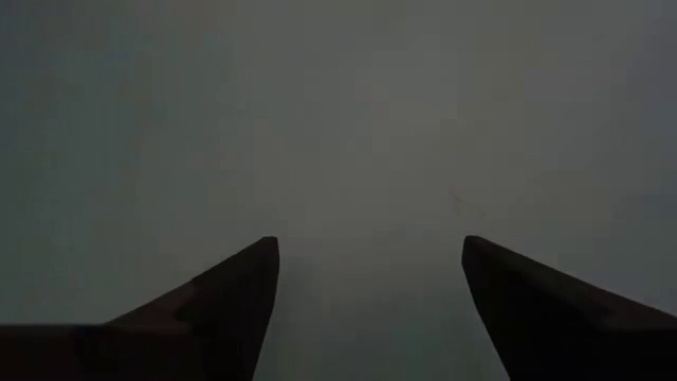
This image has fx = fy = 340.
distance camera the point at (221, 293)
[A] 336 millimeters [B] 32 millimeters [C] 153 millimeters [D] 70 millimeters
[D]
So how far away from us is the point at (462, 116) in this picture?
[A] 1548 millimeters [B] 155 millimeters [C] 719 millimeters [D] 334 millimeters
[B]
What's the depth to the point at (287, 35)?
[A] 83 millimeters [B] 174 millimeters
[B]
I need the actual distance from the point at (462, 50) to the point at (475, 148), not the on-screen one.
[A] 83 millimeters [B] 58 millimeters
[B]
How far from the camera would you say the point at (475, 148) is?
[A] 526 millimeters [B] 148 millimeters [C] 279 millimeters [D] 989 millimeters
[B]
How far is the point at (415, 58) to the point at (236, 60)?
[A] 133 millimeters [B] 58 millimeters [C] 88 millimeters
[C]
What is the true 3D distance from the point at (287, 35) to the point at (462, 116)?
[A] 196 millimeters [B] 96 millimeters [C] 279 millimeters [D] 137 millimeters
[B]
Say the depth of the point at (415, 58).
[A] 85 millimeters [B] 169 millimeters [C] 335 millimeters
[B]
